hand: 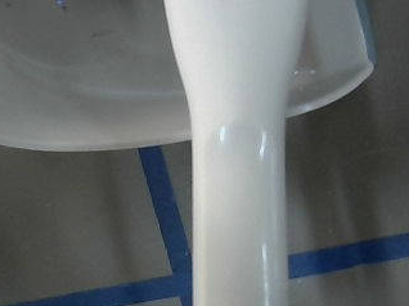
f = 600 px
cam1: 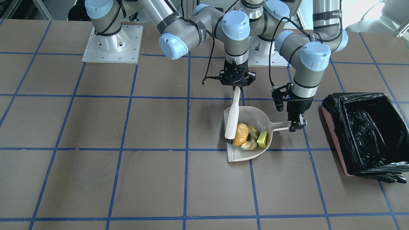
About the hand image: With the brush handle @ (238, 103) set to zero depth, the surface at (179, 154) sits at 9.0 cm.
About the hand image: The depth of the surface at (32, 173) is 24.8 cm.
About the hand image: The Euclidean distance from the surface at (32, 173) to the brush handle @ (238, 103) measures 13.2 cm.
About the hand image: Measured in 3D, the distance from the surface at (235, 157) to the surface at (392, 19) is 10.0 cm.
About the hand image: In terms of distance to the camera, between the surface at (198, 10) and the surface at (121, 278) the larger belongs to the surface at (121, 278).
